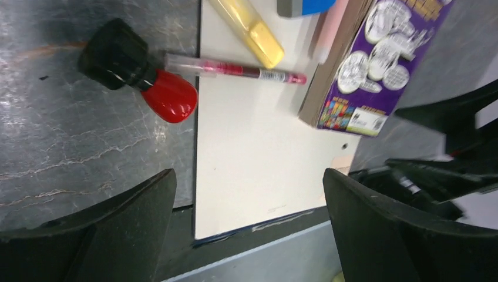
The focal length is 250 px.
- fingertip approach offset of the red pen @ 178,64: 4 inches
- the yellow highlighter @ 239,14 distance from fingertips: 5 inches
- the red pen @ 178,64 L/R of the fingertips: Left
